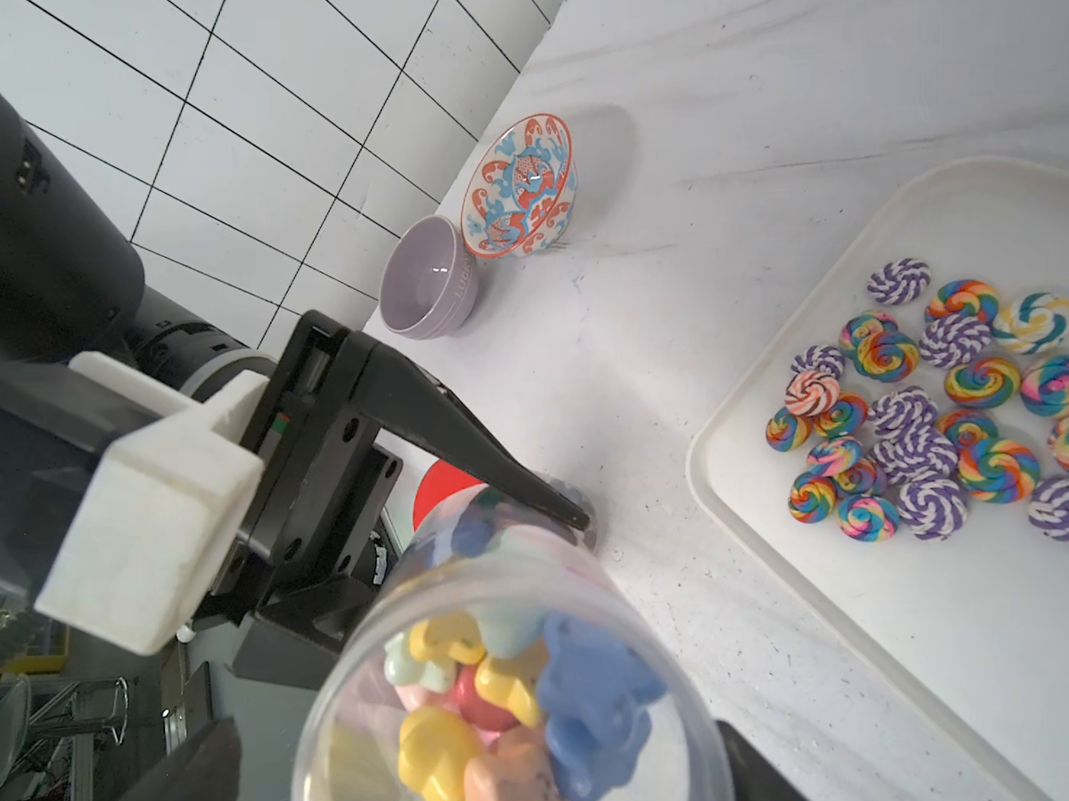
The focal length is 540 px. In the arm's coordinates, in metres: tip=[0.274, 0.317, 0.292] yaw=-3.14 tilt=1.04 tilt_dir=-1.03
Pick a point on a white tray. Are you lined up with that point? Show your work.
White tray: pixel (961, 713)
Spot straight below the gripper: (466, 750)
Gap right in the picture ≈ 0.063 m
Gap up in the picture ≈ -0.004 m
Picture right, in the arm's axes = (cos(yaw), sin(yaw)) = (cos(-3.14), sin(-3.14)) = (-1.000, -0.002)
Picture up, in the arm's axes = (-sin(yaw), cos(yaw)) = (0.002, -1.000)
Move = gap right * picture right + gap up * picture up = 0.063 * (-1.000, -0.002) + (-0.004) * (0.002, -1.000) = (-0.063, 0.004) m
New position = tip + move = (0.274, 0.317) + (-0.063, 0.004) = (0.211, 0.321) m
Length of the move = sqrt((-0.063)^2 + 0.004^2) = 0.063 m
Lined up (within 0.02 m)? 0.063 >= 0.02, so no
